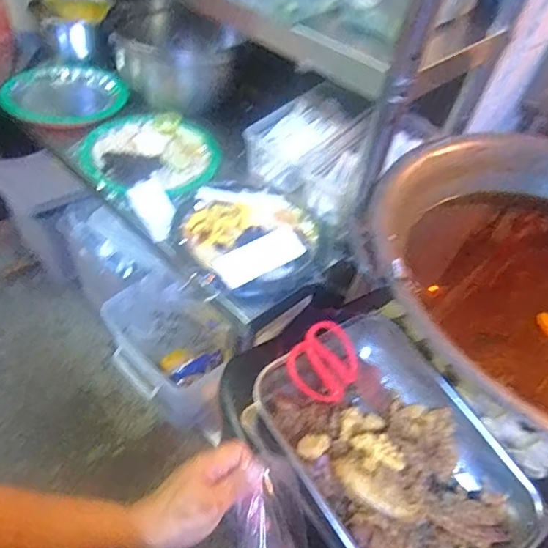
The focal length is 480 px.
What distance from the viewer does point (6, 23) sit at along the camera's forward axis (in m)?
1.215

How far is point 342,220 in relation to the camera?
79.6 cm

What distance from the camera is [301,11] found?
697 millimetres

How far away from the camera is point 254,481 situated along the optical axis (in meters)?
0.427

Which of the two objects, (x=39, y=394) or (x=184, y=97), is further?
(x=39, y=394)

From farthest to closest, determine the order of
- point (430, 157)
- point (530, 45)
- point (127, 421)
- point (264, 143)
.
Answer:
point (127, 421) → point (530, 45) → point (264, 143) → point (430, 157)

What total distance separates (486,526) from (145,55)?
0.987m

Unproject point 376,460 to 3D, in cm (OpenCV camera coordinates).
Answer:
(11.6, 21.7, 55.7)

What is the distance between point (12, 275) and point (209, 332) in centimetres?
95.3

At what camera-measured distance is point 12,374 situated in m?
1.404

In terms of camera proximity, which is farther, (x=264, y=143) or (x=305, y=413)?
(x=264, y=143)

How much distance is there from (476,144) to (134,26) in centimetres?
70.2

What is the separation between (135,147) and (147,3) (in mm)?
324

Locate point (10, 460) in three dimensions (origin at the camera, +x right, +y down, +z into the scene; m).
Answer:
(-0.719, 0.510, 1.208)

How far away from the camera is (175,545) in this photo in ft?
1.232

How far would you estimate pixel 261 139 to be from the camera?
919 millimetres

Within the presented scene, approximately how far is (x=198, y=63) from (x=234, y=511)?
0.825 meters

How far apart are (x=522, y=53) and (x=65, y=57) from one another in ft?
3.177

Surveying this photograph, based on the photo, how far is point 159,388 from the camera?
3.494 feet

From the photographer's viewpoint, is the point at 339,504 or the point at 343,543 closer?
the point at 343,543

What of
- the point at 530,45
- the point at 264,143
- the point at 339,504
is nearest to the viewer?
the point at 339,504

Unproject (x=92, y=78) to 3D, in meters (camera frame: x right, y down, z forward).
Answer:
(-0.407, -0.434, 1.058)

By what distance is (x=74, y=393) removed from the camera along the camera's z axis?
1.360m
